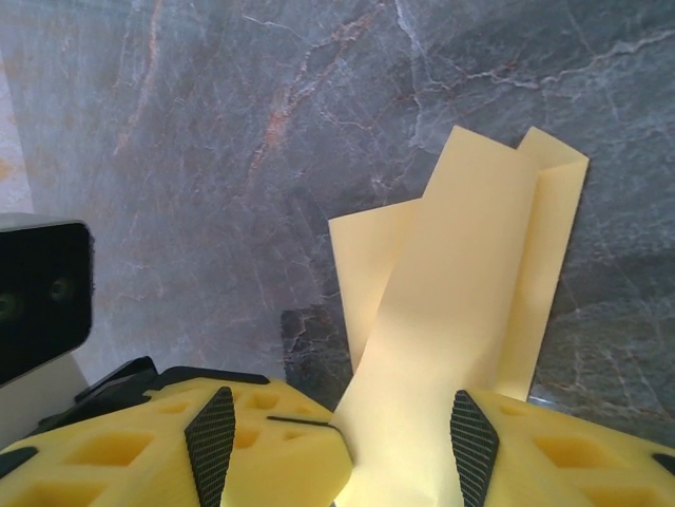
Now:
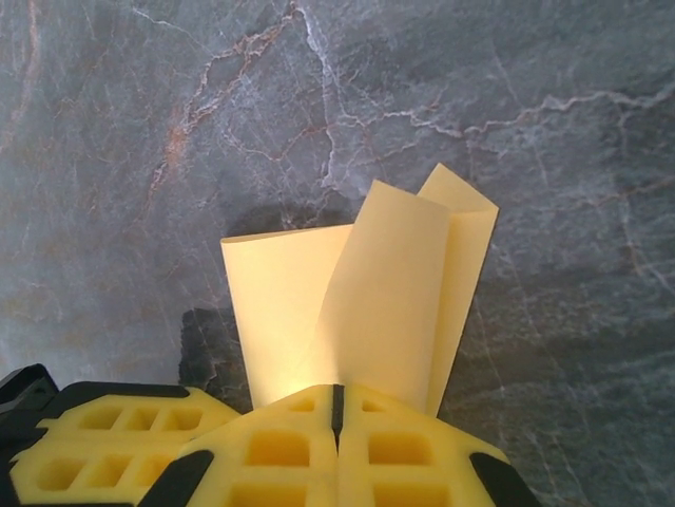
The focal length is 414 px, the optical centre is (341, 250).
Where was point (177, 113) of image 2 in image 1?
[278, 98]
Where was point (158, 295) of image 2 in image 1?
[254, 262]
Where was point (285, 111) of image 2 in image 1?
[377, 85]
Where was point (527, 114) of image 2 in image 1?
[599, 60]
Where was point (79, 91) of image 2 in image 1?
[190, 90]
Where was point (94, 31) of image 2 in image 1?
[206, 38]
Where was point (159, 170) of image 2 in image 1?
[260, 150]
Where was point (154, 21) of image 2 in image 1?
[261, 23]
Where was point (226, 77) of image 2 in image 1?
[324, 62]
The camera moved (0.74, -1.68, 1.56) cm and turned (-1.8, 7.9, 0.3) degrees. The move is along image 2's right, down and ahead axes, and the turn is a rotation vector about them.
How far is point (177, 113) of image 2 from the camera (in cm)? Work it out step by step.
Same point in image 1: (278, 98)
Lens distortion: small
Without the rotation = (278, 98) rotated by (1.8, -7.9, -0.3) degrees = (216, 78)
Parallax in x = 216 - 177 = 39 px
Pixels from centre = 216 - 341 = -125 px
Depth = (focal length · move right - pixels from centre · move ahead) / parallax = (414 · 0.74 - (-125) · 1.56) / 39 = (306.36 - (-195)) / 39 = 501.36 / 39 = 12.9 cm
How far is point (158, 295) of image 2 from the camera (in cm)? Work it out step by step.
Same point in image 1: (254, 262)
Lens distortion: small
Without the rotation = (254, 262) rotated by (1.8, -7.9, -0.3) degrees = (192, 250)
Parallax in y = 250 - 295 = -45 px
Pixels from centre = 250 - 250 = 0 px
Depth = (focal length · move down - pixels from centre · move ahead) / parallax = (414 · (-1.68) - 0 · 1.56) / (-45) = (-695.52 - 0) / (-45) = -695.52 / (-45) = 15.5 cm
